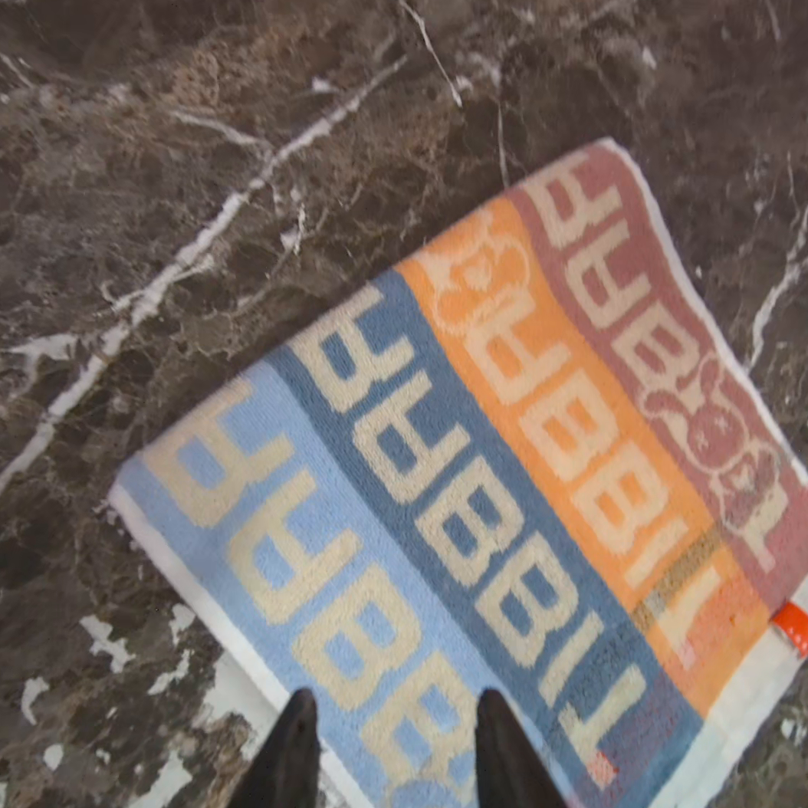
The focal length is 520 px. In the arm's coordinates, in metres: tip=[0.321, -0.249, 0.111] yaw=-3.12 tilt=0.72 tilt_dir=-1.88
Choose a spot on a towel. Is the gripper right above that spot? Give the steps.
Towel: at (497, 487)
Spot straight below the gripper: (312, 633)
Error right in the image ≈ 0.076 m
Error up in the image ≈ 0.050 m
Image right, in the arm's axes = (cos(yaw), sin(yaw)) = (cos(-3.12), sin(-3.12)) = (-1.000, -0.022)
Image up, in the arm's axes = (-sin(yaw), cos(yaw)) = (0.022, -1.000)
Move = error right × image right + error up × image up = 0.076 × (-1.000, -0.022) + 0.050 × (0.022, -1.000) = (-0.075, -0.052) m
Target = tip + move = (0.321, -0.249) + (-0.075, -0.052) = (0.246, -0.301) m
Length of the move = √((-0.075)² + (-0.052)²) = 0.091 m
Lined up (within 0.02 m)? 0.091 ≥ 0.02, so no
